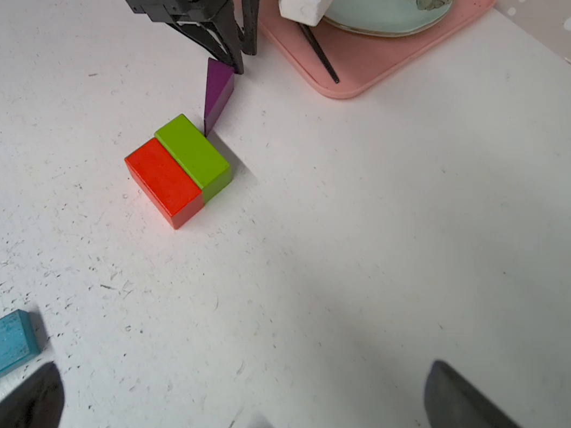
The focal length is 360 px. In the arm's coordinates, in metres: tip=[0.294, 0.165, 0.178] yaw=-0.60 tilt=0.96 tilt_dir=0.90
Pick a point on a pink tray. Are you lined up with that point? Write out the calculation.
Pink tray: at (364, 59)
Going straight down, the gripper lands at: (221, 383)
Gap right in the image ~ 0.136 m
Gap up in the image ~ 0.272 m
Image right, in the arm's axes = (cos(yaw), sin(yaw)) = (cos(-0.60), sin(-0.60)) = (0.825, -0.565)
Image up, in the arm's axes = (-sin(yaw), cos(yaw)) = (0.565, 0.825)
Move = gap right * image right + gap up * image up = 0.136 * (0.825, -0.565) + 0.272 * (0.565, 0.825) = (0.266, 0.148) m
Target = tip + move = (0.294, 0.165) + (0.266, 0.148) = (0.560, 0.313) m
Length of the move = sqrt(0.266**2 + 0.148**2) = 0.304 m
Lined up (within 0.02 m)? 0.304 >= 0.02, so no
